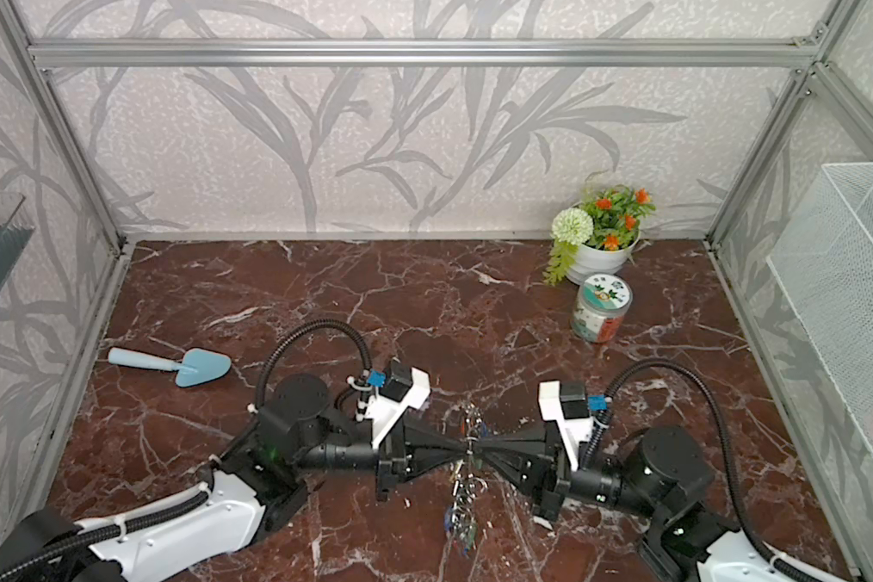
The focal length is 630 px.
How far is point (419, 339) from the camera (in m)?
1.090
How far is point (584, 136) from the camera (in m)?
1.129
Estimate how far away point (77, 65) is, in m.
1.000
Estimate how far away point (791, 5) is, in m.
0.939
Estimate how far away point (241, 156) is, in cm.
114.7
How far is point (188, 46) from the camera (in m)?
0.961
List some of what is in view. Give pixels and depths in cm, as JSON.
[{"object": "potted artificial flower plant", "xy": [597, 235], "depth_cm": 106.2}, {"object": "small printed jar", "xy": [602, 300], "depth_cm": 103.5}]
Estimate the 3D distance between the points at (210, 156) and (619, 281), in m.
0.747
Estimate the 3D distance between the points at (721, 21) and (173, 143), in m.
0.910
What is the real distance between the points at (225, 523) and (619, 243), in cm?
78.2
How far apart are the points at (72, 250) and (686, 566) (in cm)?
107.3
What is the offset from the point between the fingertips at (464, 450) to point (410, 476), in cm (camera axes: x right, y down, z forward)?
-6.1, 2.7, -0.8
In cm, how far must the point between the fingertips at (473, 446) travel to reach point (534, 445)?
6.9
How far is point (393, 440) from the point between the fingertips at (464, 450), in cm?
9.1
